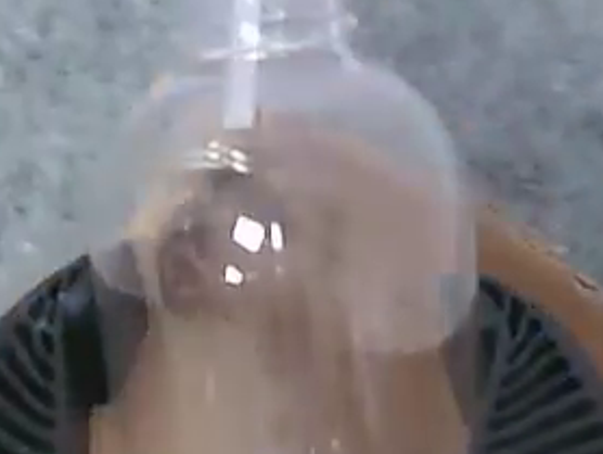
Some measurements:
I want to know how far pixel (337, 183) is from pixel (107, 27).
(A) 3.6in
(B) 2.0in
(A) 3.6in
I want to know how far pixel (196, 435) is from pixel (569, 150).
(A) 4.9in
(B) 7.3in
(A) 4.9in
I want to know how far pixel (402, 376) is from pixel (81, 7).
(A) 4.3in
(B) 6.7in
(A) 4.3in
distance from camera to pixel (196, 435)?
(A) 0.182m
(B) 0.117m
(B) 0.117m
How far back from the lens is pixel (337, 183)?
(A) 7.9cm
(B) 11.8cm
(B) 11.8cm
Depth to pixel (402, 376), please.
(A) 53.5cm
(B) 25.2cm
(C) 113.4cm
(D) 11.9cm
(D) 11.9cm
